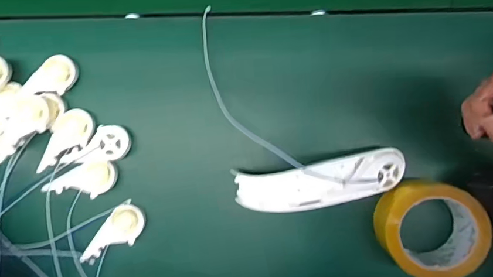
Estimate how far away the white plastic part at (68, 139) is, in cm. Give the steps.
Edges: (37, 167), (94, 130)
Physical span: about 9.1 cm
Apparent span = sqrt((94 - 37)^2 + (167 - 130)^2) = 68 px
Focal length: about 340 px
Distance from the camera = focal length * physical span / apparent span = 340 * 9.1 / 68 = 45.5 cm
